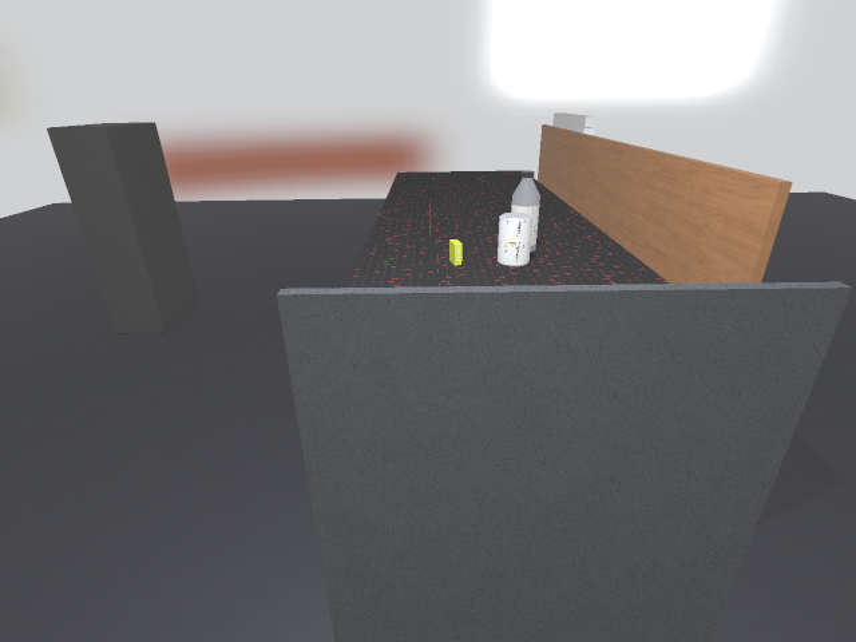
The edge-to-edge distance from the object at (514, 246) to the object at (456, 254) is 3 inches.
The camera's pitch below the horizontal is 26 degrees.
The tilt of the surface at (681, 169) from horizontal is 90 degrees.
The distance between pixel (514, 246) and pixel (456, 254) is 5 inches.
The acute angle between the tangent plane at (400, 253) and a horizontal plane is 0 degrees.
